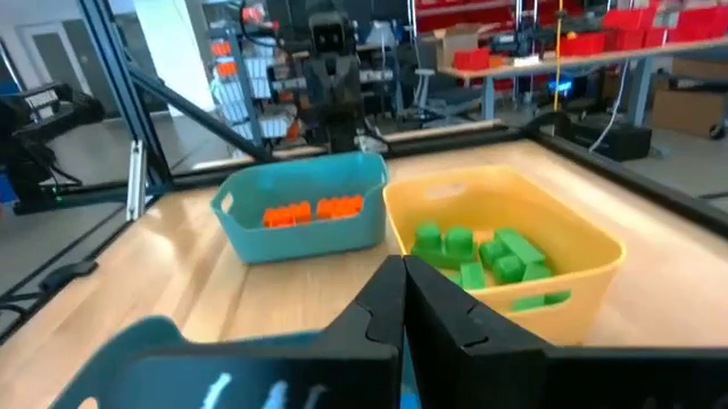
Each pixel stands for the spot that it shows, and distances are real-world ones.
The segment joining the point at (445, 60) and the point at (191, 38) has a length of three hundred fifty-four centimetres.
Along the camera's viewing axis, the point at (524, 127) is seventy-one centimetres out.
The distance from the camera to the point at (532, 64) is two hundred thirty-six centimetres.
